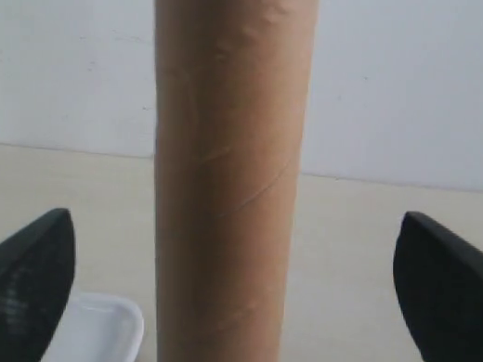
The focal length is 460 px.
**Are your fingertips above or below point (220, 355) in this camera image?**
Above

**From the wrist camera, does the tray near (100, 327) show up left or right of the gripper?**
Left

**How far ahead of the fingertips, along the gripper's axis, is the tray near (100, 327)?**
156mm

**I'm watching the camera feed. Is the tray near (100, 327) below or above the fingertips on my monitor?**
Below

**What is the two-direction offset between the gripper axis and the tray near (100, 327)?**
Left by 97mm, down by 181mm

